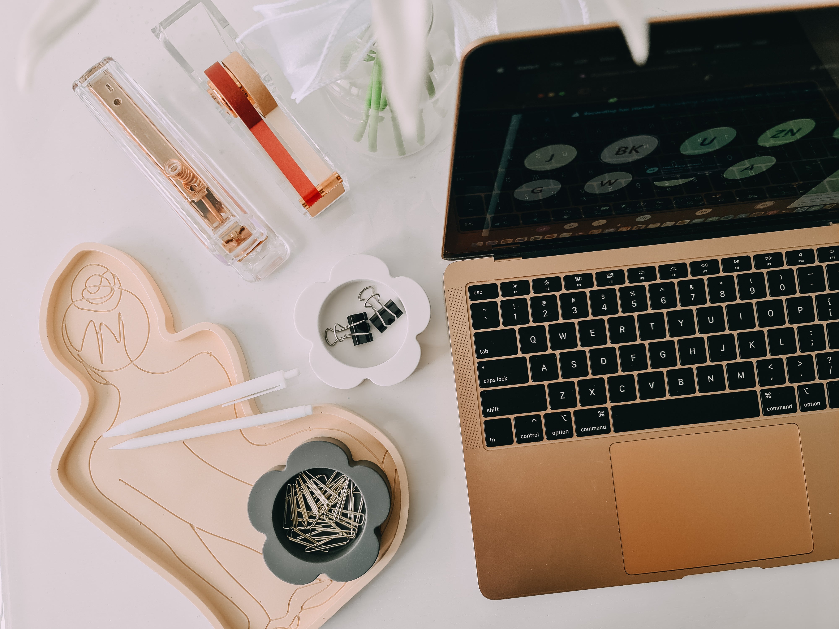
**Question:** Does the white flower-shaped dish at (345,303) stretch wider than 50 mm? Reply YES or NO.
**Answer:** YES

**Question:** With the gripper opened to 50 mm, will the gray flower-shaped dish at (293,553) fit between the fingers? Reply YES or NO.
**Answer:** NO

**Question:** I need the length of the black keycap at (685,411).
**Answer:** 94 mm

**Question:** What length does the white pen at (215,429) have?
**Answer:** 134 mm

